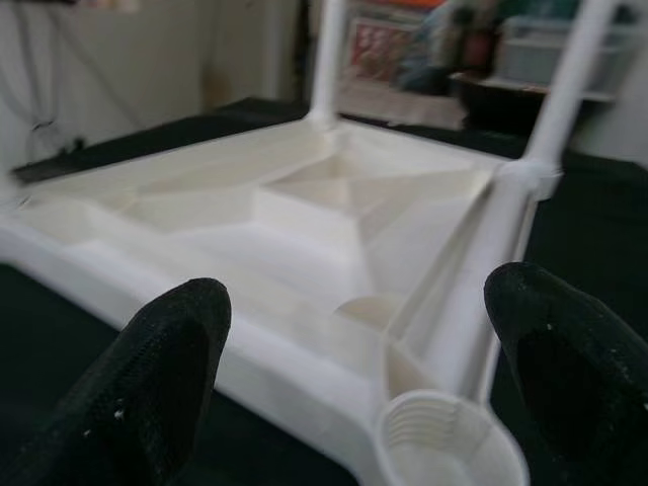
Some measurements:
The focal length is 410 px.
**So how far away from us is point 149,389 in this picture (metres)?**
0.065 metres from the camera.

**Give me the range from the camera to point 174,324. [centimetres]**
Close to 7.3 centimetres.

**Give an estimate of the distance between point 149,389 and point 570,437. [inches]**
Best guess: 2.8 inches.

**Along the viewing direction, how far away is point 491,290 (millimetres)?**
About 96 millimetres.

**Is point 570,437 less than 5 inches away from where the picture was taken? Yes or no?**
Yes.

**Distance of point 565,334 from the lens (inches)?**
I'd estimate 2.8 inches.

